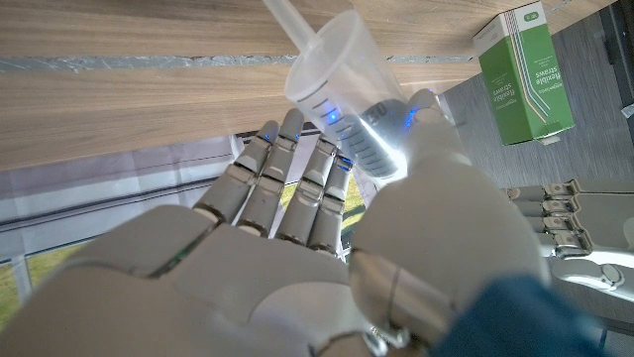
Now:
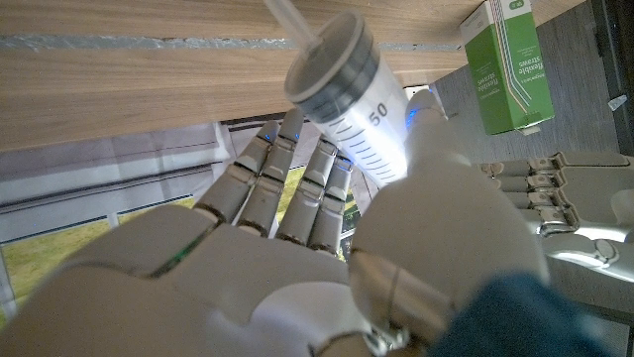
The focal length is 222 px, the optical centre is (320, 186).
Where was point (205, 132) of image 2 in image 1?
[221, 144]
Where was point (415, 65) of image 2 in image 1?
[426, 77]
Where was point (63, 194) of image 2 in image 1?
[86, 207]
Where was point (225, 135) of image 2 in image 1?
[240, 147]
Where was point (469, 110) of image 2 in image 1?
[476, 119]
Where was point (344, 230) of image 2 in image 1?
hidden
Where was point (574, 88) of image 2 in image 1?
[584, 96]
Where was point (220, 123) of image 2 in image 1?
[235, 136]
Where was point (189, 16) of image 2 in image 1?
[219, 36]
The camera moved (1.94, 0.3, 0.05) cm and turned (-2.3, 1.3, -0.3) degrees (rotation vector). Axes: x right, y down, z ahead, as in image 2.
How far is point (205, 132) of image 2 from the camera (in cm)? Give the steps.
Same point in image 1: (221, 144)
Lens distortion: small
Without the rotation = (221, 144) rotated by (2.3, -1.3, 0.3) degrees = (214, 134)
Disparity in x = 214 - 205 = 9 px, too small to triangulate
Depth by eye ≈ 47.5 cm
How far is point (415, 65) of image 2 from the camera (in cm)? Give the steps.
Same point in image 1: (426, 77)
Lens distortion: small, but non-square pixels can throw off triangulation
Depth by eye ≈ 55.2 cm
